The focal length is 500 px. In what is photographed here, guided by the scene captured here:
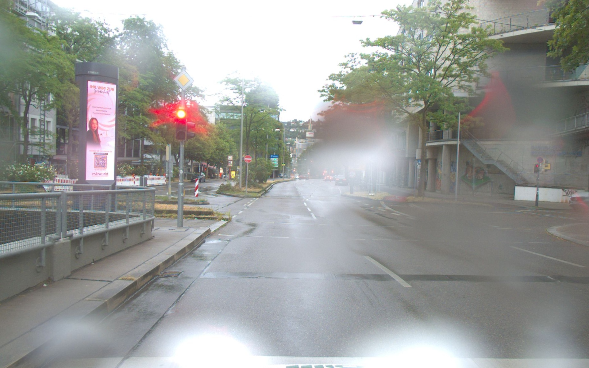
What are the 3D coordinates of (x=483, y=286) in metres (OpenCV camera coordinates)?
(2.74, 1.50, 7.39)

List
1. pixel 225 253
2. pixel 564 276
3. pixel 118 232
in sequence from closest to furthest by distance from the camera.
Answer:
pixel 564 276, pixel 118 232, pixel 225 253

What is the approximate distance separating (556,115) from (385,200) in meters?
20.2

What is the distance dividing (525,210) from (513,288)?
22922 millimetres

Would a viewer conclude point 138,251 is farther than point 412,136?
No

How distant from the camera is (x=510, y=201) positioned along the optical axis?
114 ft

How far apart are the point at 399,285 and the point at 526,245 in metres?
6.60

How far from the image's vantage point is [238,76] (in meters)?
48.1

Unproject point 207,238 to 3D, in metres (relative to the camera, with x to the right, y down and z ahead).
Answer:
(-2.32, 1.38, 12.45)

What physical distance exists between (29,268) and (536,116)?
5253 centimetres

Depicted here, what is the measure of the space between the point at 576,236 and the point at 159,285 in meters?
12.1

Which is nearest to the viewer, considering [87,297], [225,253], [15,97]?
[87,297]

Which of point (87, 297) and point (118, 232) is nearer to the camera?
point (87, 297)

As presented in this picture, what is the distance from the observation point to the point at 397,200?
37054 mm

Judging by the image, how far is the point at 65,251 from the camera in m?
6.67

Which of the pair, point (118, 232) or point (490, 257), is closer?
point (118, 232)

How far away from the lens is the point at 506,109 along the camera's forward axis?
2035 inches

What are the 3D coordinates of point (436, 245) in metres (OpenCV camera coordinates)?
(3.46, 1.54, 12.45)

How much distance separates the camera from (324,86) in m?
45.6

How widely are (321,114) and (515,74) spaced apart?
1765 cm

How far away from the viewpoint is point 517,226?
18.1 m

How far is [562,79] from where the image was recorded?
37939 mm

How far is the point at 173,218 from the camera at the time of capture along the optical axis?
56.7 feet
